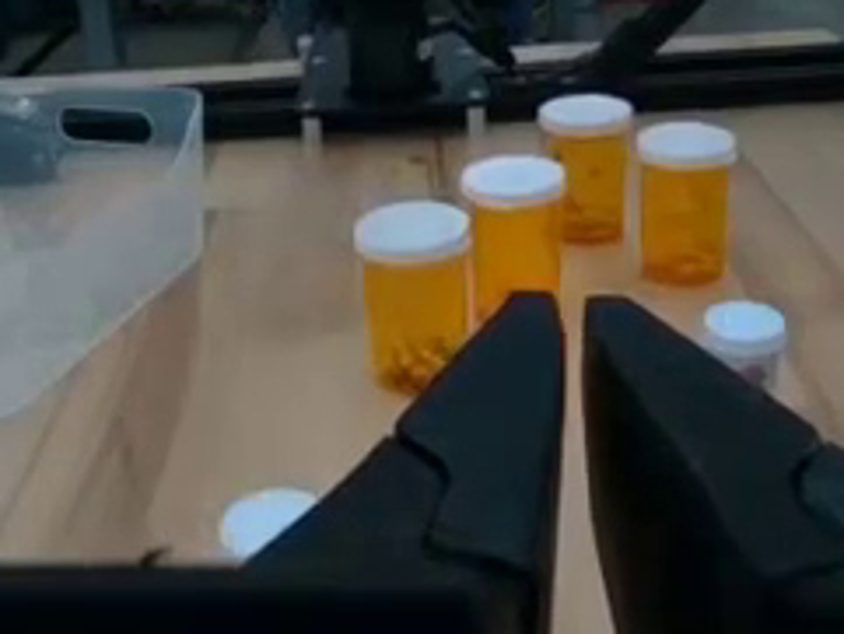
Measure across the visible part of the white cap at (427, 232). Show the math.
Actual size ≈ 4.4 cm
Opposite edges: (355, 232), (467, 232)
Apparent size = 467 - 355 = 112 px
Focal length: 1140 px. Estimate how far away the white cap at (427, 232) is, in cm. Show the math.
Distance from the camera = focal length · actual size / apparent size = 1140 · 4.4 / 112 = 44.8 cm
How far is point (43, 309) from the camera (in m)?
0.453
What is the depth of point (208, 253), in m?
0.584
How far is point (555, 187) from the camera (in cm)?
48.4
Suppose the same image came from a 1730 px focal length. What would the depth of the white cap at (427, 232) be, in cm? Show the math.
Distance from the camera = focal length · actual size / apparent size = 1730 · 4.4 / 112 = 68.0 cm
